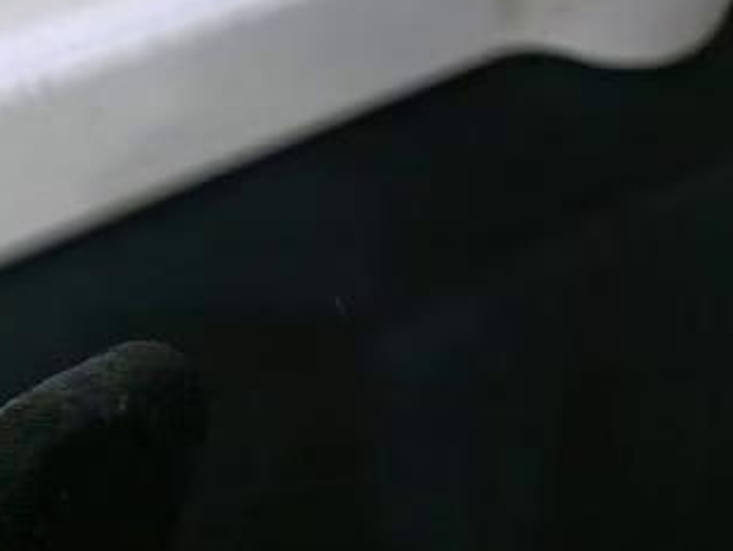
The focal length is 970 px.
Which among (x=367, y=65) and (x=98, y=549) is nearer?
(x=98, y=549)

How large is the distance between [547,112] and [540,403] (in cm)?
7.7

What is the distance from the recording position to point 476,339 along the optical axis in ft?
0.639

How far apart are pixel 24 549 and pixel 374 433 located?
0.379ft

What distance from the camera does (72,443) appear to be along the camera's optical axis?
0.077 meters

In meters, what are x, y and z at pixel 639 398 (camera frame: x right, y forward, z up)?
(0.055, 0.188, -0.025)

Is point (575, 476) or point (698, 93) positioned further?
point (698, 93)

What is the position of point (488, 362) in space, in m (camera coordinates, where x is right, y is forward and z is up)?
(0.025, 0.192, -0.018)

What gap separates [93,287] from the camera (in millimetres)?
196

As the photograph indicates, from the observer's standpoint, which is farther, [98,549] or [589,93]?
[589,93]

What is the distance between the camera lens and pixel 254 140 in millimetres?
211

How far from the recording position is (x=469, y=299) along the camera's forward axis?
0.656 feet

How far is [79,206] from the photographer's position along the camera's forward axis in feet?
0.648

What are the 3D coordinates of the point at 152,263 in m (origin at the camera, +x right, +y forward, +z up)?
(-0.043, 0.200, 0.002)

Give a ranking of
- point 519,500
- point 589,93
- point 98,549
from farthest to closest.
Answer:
point 589,93 → point 519,500 → point 98,549

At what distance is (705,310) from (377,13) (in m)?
0.094

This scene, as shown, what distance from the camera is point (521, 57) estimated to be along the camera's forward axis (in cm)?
23.8

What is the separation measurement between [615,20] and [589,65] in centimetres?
1.6

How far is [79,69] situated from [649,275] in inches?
4.81

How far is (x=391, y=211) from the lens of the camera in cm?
21.1

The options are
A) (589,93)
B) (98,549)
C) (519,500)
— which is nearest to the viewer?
(98,549)

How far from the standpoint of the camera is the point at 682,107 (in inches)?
9.16

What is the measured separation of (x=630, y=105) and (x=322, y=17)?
0.083m
